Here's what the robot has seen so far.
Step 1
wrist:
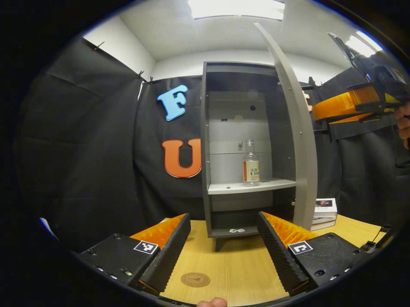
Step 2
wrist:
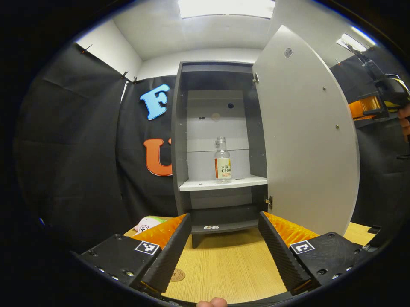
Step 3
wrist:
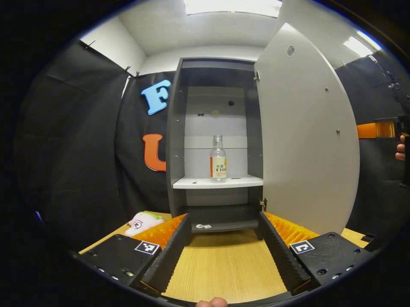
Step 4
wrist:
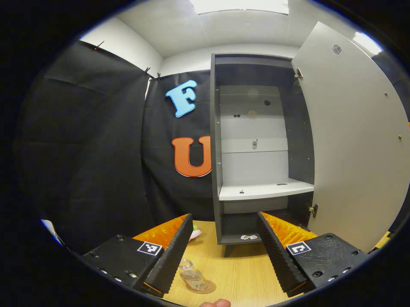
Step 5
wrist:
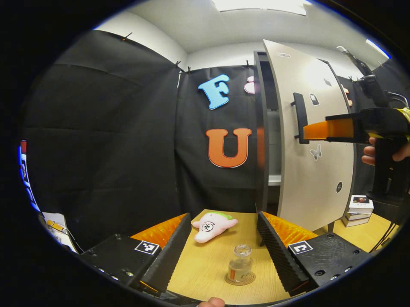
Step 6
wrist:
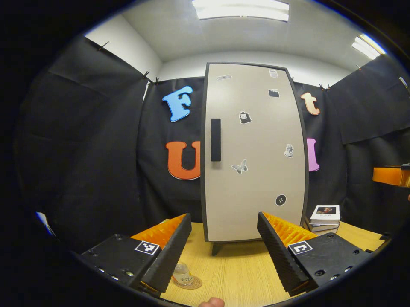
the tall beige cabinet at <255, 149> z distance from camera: 418 mm
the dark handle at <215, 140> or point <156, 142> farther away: point <156, 142>
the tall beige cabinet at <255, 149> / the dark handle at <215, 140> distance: 132 mm
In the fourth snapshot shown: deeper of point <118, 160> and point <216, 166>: point <118, 160>
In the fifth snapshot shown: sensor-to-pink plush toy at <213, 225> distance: 512 mm
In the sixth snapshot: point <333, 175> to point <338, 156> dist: 205 mm
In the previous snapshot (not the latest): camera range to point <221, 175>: 867 mm
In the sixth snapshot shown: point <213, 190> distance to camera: 421 mm
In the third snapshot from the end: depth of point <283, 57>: 375 mm
